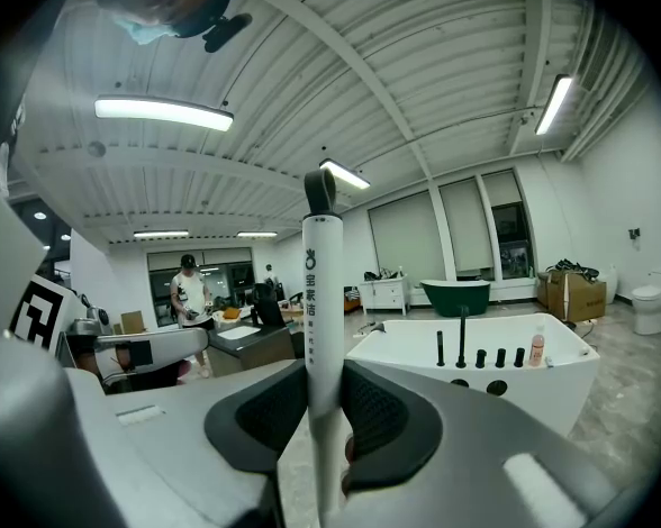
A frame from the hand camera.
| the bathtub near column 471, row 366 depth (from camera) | 0.59 m. |
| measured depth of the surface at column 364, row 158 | 2.47 m. |
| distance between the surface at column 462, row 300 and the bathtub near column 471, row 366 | 2.28 m. |
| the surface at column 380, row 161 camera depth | 2.57 m. |
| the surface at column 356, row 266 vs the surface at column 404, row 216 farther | The surface at column 356, row 266. |
